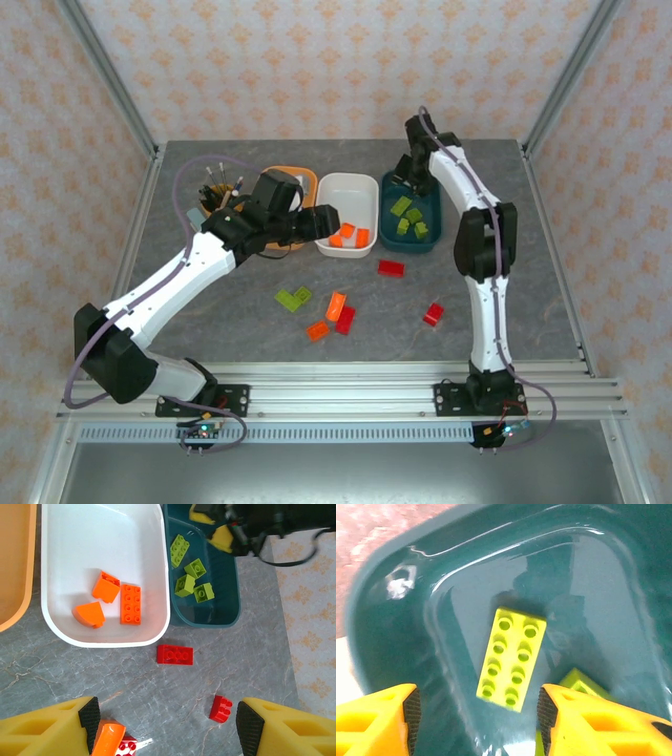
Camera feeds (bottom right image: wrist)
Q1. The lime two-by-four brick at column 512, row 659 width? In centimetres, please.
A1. About 3.2cm.

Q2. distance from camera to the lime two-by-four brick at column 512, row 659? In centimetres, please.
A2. Maybe 15.5cm.

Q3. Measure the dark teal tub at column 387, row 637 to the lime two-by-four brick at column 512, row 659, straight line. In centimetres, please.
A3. Close to 7.6cm.

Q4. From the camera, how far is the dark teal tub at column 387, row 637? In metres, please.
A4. 0.140m, roughly.

